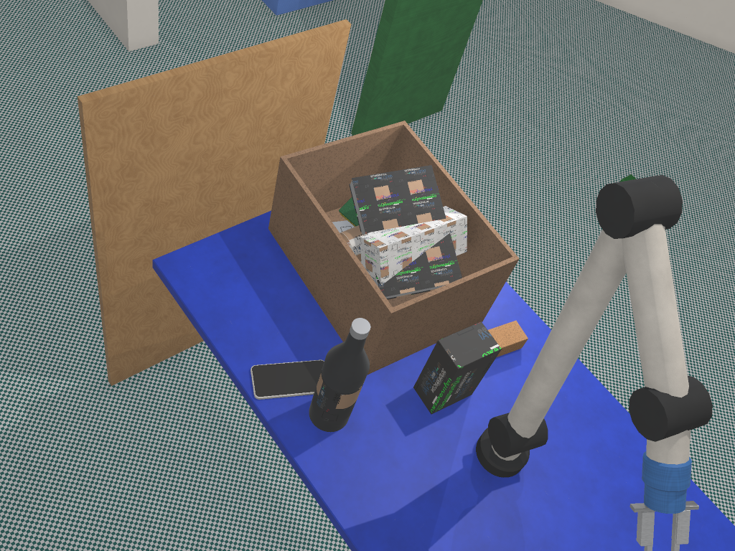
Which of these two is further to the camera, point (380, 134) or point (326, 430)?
point (380, 134)

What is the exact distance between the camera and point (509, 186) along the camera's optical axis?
3.294 metres

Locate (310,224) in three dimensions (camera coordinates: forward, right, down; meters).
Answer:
(1.511, -0.110, -0.097)

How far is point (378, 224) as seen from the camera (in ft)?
4.953

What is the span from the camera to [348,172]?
1679 millimetres

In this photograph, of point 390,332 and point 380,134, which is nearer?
point 390,332

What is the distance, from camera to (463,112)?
3518 mm

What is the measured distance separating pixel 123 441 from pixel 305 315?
1014 millimetres

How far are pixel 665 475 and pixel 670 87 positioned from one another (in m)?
3.352

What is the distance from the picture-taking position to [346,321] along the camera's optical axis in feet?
4.983

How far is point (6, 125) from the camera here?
2925 millimetres

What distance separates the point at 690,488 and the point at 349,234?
0.827 metres

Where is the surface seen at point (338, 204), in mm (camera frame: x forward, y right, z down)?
(1758, -65, -158)

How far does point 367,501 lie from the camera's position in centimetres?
137.5

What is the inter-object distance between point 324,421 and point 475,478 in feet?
0.981

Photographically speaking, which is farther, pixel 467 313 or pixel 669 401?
pixel 467 313

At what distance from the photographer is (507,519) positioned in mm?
1409
